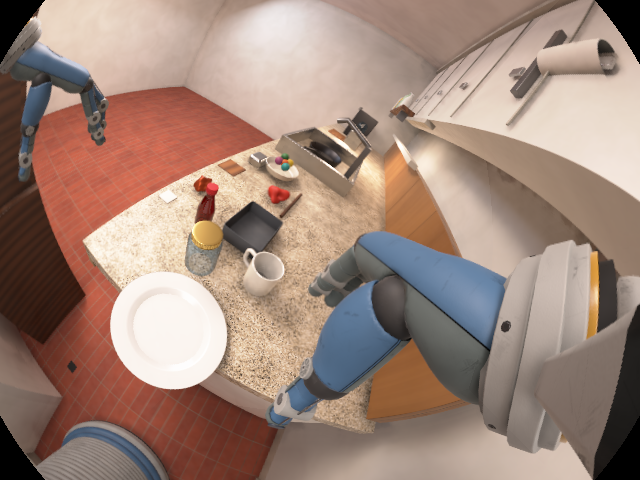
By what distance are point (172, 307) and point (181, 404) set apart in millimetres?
937

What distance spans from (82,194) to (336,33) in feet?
12.685

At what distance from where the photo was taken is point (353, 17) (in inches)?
83.82

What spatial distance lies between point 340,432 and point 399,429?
0.302 meters

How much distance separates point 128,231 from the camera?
0.446m

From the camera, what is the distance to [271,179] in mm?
1004

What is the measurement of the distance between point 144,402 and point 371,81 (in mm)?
4253

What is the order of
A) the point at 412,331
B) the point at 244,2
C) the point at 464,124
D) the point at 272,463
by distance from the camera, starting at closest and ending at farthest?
the point at 412,331 < the point at 464,124 < the point at 272,463 < the point at 244,2

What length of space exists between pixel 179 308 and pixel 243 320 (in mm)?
166

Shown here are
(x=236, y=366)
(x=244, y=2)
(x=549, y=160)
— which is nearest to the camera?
(x=549, y=160)

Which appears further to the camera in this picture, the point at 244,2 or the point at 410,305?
the point at 244,2

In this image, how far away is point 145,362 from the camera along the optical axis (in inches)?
11.62

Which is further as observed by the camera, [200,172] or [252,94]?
[252,94]

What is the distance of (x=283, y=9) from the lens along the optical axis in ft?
7.228

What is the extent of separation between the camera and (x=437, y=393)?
1.131ft

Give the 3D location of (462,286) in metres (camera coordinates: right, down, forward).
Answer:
(0.058, 0.019, 0.075)

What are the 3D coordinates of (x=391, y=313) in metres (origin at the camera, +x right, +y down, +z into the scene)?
(0.036, 0.037, 0.103)

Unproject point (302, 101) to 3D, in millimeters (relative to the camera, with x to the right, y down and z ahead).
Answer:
(-291, -2300, 3148)

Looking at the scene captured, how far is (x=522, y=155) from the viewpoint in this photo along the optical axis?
352mm

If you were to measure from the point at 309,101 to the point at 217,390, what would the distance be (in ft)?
12.493

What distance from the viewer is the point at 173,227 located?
21.66 inches

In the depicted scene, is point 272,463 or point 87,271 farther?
point 87,271

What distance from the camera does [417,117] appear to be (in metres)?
1.623
